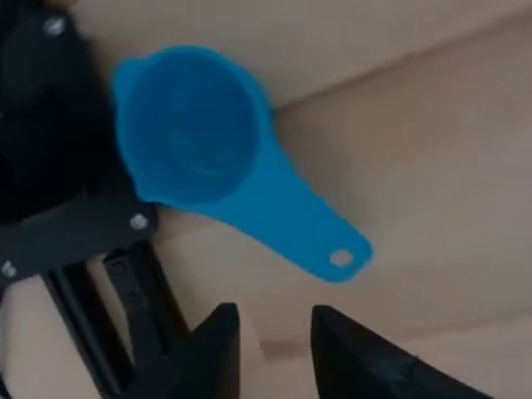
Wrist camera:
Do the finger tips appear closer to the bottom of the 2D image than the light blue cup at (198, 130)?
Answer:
yes
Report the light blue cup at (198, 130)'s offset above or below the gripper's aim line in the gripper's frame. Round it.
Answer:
4 cm up
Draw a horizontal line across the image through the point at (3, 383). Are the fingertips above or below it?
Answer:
above
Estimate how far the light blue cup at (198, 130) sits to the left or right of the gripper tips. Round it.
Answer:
3 cm to the left
